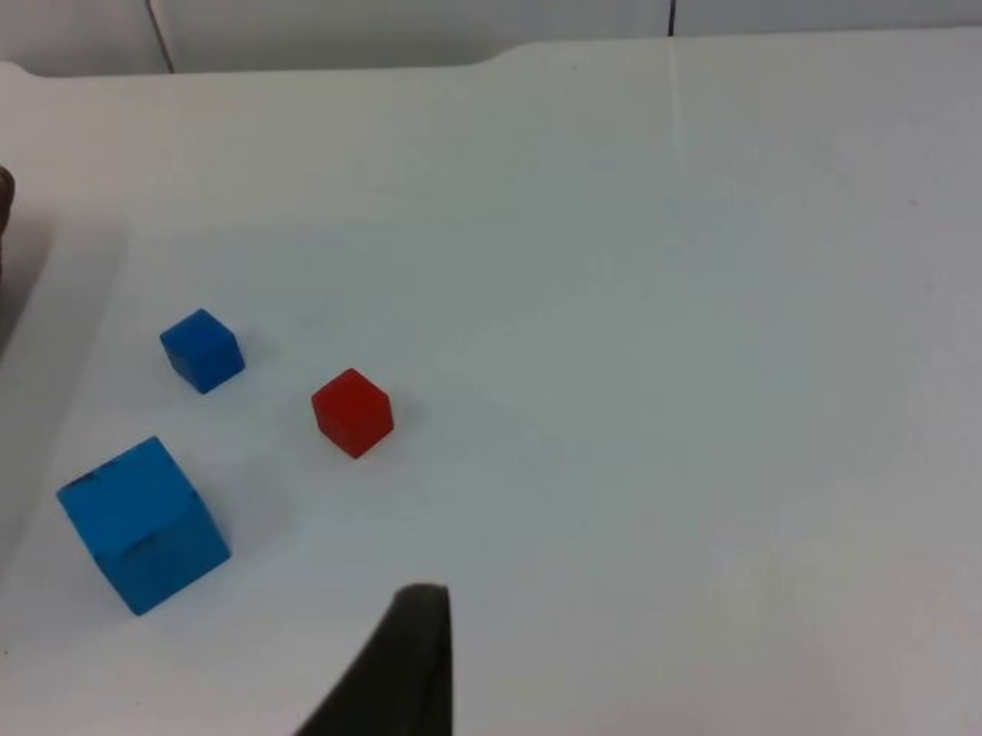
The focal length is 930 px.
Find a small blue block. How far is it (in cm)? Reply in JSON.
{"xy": [201, 350], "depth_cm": 49.9}
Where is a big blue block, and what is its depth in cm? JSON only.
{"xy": [144, 525], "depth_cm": 40.6}
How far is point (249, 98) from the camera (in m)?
0.71
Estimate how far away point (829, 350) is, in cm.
50.9
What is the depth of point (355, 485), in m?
0.47
